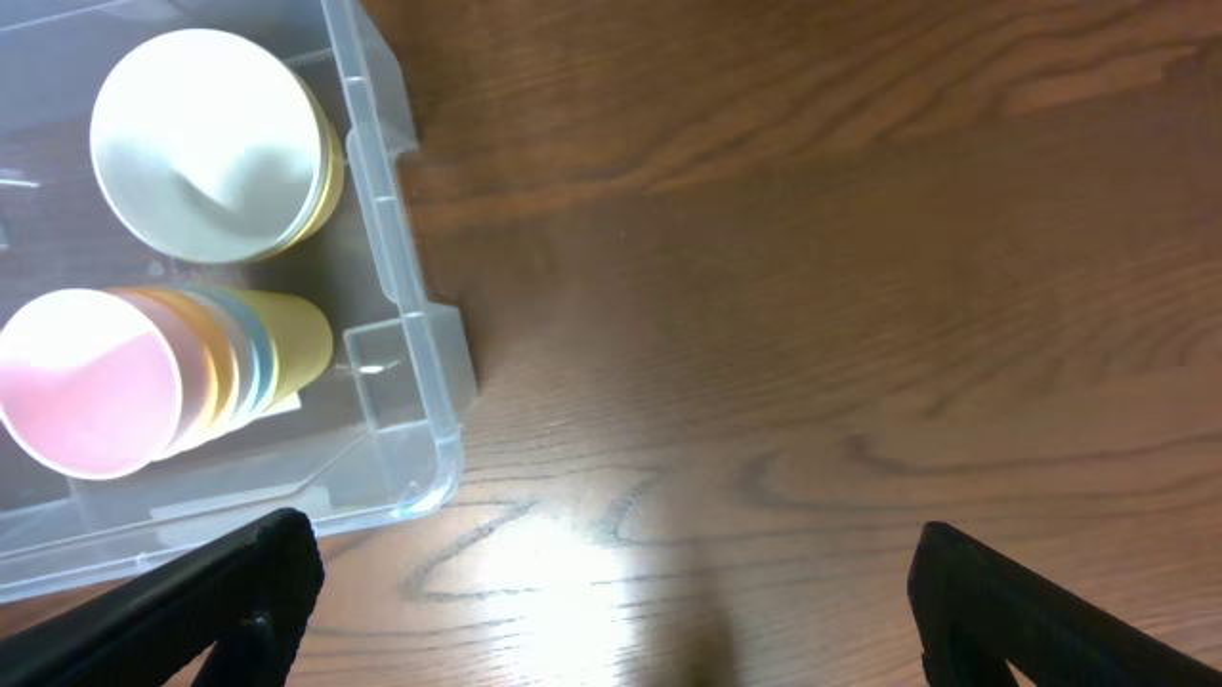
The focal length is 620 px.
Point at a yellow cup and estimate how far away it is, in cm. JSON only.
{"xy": [294, 321], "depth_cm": 34.7}
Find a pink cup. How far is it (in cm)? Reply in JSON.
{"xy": [90, 384], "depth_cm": 24.5}
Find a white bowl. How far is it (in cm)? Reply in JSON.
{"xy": [205, 126], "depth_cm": 35.7}
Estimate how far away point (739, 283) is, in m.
0.395
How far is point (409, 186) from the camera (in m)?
0.392
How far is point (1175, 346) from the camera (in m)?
0.393
